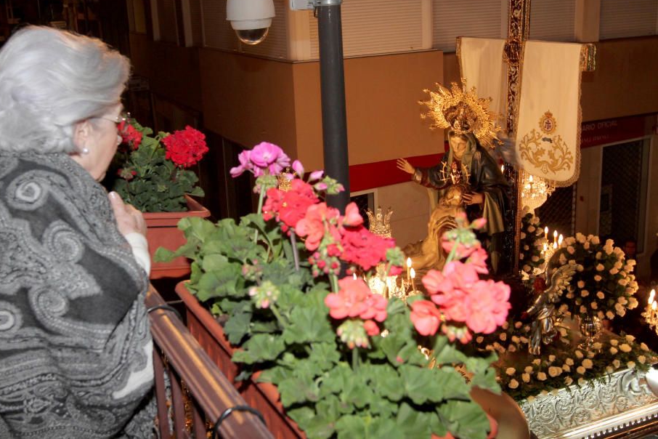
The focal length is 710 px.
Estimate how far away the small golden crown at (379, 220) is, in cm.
685.5
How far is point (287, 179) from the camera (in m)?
2.040
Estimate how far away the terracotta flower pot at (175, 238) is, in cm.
293.0
